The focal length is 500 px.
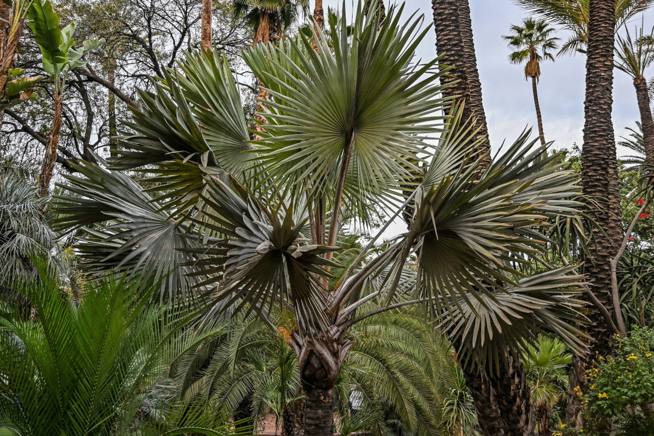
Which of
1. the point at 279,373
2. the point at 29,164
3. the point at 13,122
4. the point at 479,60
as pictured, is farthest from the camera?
the point at 13,122

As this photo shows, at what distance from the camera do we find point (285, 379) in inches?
341

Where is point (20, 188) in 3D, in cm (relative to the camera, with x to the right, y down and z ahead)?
(-511, -49, 825)

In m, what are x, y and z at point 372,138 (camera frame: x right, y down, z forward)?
(0.37, -0.65, 4.05)

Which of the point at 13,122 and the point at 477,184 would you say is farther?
the point at 13,122

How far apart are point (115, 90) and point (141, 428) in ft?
44.2

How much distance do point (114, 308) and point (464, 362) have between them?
140 inches

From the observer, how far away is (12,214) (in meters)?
7.90

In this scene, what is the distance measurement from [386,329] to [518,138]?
7337 millimetres

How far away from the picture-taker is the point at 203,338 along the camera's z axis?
433 cm

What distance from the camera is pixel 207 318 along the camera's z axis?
5.15 m

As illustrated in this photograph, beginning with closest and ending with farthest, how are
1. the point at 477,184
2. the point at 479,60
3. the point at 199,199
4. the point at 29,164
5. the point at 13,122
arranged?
the point at 477,184 < the point at 199,199 < the point at 479,60 < the point at 29,164 < the point at 13,122

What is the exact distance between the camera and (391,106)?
387 centimetres

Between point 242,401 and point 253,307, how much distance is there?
951cm

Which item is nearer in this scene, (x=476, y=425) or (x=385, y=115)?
(x=385, y=115)

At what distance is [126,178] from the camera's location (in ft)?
15.6

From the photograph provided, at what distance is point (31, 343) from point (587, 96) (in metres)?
8.35

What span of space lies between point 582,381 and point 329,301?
15.7 feet

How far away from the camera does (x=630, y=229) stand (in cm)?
735

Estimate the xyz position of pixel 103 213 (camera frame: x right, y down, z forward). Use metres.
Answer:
(-2.02, -0.04, 4.48)

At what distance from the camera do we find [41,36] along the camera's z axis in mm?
7805

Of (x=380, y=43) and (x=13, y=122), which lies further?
(x=13, y=122)

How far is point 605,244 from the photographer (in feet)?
24.3
